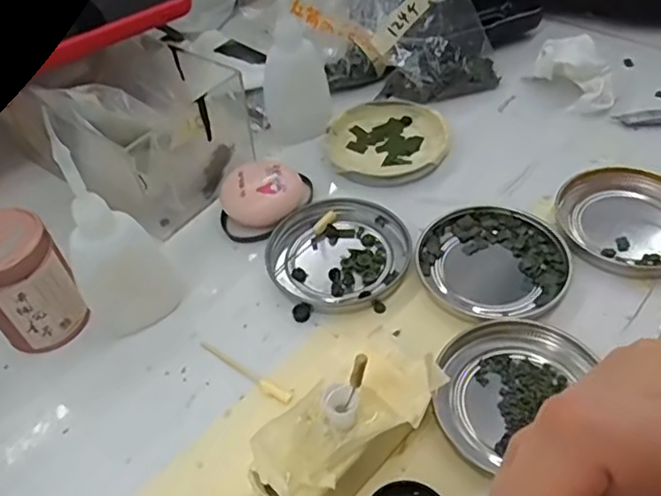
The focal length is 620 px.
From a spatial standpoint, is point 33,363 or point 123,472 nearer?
point 123,472

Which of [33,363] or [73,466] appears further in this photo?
[33,363]

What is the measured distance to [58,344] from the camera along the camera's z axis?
1.057ft

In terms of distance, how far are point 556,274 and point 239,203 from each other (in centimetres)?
18.1

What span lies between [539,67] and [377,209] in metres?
0.17

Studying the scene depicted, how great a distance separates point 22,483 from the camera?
0.28m

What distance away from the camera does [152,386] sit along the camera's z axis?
0.30 m

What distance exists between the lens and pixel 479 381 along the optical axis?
0.954 feet

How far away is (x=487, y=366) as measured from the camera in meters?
0.29

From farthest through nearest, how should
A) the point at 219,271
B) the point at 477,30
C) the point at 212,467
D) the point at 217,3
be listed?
the point at 217,3 > the point at 477,30 > the point at 219,271 > the point at 212,467

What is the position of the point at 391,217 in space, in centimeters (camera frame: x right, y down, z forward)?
(3.5, -1.8, 35.8)

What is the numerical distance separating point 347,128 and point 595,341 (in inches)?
8.48

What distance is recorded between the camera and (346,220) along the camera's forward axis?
0.37m

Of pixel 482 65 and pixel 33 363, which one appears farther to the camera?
pixel 482 65

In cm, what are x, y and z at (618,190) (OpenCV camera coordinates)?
(17.1, -3.4, 36.6)

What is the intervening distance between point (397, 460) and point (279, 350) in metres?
0.08

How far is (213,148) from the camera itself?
0.38m

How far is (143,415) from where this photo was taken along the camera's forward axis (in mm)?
293

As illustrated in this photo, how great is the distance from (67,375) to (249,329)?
9.4 centimetres

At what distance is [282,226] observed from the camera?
35.8cm

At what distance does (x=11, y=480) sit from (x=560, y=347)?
260mm

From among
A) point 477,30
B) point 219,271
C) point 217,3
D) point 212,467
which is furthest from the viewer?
point 217,3

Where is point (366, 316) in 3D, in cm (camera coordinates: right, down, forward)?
(1.9, 3.6, 32.1)
